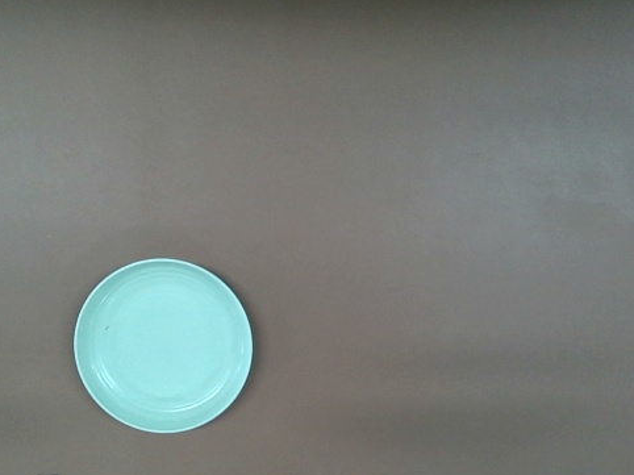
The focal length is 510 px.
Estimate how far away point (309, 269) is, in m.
0.580
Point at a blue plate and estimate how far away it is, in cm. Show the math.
Location: (162, 337)
Edge pixels: (74, 346), (251, 346)
Size in the image = 251 - 74 = 177 px
True size: about 19.9 cm
Distance = focal length * true size / size in the image = 510 * 19.9 / 177 = 57.3 cm
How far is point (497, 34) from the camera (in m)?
0.546
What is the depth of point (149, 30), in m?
0.546
